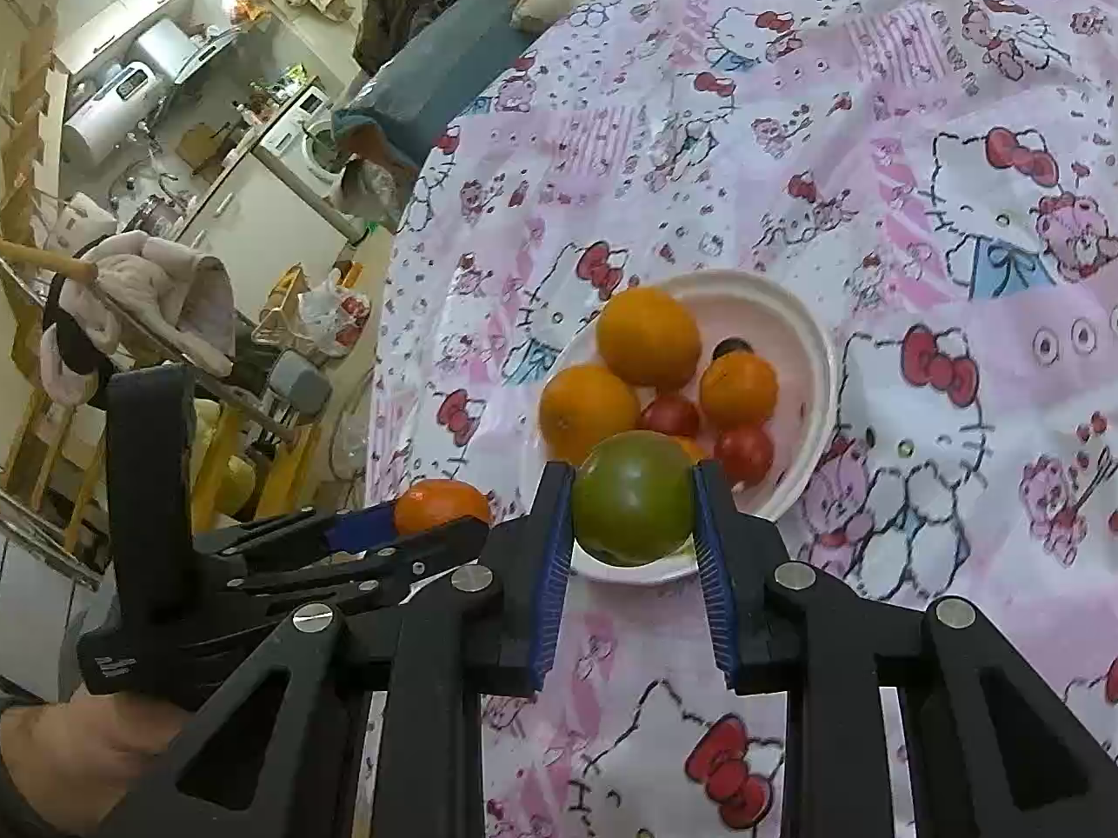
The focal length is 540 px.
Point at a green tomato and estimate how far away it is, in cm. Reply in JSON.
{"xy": [634, 498], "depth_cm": 11.3}
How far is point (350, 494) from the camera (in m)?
1.35
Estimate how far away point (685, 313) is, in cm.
31.7
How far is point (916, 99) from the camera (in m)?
0.33
